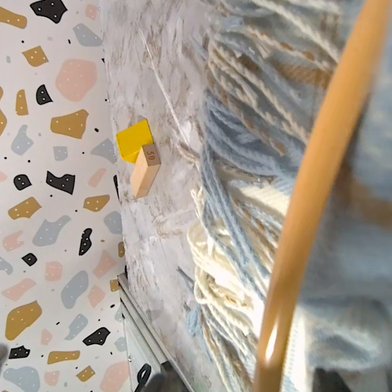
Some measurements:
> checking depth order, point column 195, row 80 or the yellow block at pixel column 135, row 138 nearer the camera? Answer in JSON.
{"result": "point column 195, row 80"}
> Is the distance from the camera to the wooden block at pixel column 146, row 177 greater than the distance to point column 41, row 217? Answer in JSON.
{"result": false}
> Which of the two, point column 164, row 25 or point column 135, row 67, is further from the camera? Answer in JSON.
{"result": "point column 135, row 67"}
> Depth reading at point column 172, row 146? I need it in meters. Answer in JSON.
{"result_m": 0.375}
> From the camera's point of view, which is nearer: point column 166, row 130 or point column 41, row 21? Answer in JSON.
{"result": "point column 166, row 130"}
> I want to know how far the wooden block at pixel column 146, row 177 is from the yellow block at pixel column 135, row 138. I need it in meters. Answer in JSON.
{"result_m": 0.041}
